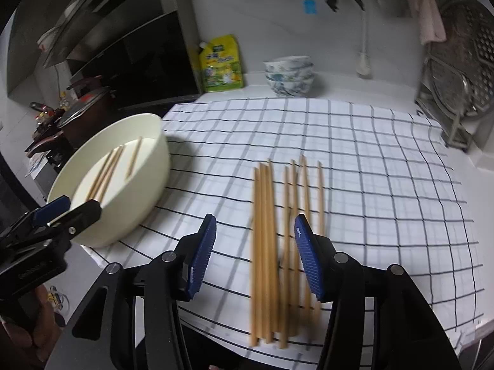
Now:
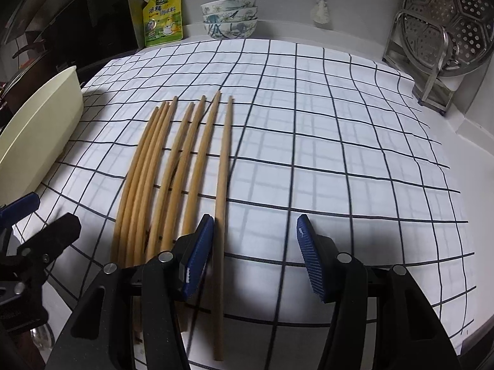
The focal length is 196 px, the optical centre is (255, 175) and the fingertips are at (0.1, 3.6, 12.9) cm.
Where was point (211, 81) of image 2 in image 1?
[293, 144]
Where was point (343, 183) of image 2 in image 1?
[394, 225]
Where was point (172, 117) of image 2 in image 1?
[272, 178]
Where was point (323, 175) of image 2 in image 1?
[382, 221]
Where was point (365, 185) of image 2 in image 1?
[406, 225]
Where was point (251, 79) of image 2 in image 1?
[323, 143]
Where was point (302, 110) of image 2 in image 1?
[364, 172]
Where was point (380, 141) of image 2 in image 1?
[416, 190]
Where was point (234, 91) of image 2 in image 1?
[314, 155]
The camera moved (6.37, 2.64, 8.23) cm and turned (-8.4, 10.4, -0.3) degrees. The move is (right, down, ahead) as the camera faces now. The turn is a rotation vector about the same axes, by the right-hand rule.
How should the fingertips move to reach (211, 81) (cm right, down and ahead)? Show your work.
Match in image 1: (293, 144)
Lens distortion: too large to triangulate
Estimated depth ~ 23.6 cm
Right of the camera ~ -5.8 cm
Down from the camera ~ -12.5 cm
Offset = (right, down, depth) - fingertips = (-5.8, -12.5, 23.6) - (0.1, 3.6, 12.9) = (-5.9, -16.1, 10.7) cm
Between the fingers? no
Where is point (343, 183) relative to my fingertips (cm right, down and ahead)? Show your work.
Match in image 1: (394, 225)
Lens distortion: too large to triangulate
Estimated depth ~ 14.4 cm
Right of the camera ~ 7.0 cm
Down from the camera ~ 0.7 cm
Offset = (right, down, depth) - fingertips = (7.0, 0.7, 14.4) - (0.1, 3.6, 12.9) = (6.9, -2.9, 1.5) cm
Between the fingers? no
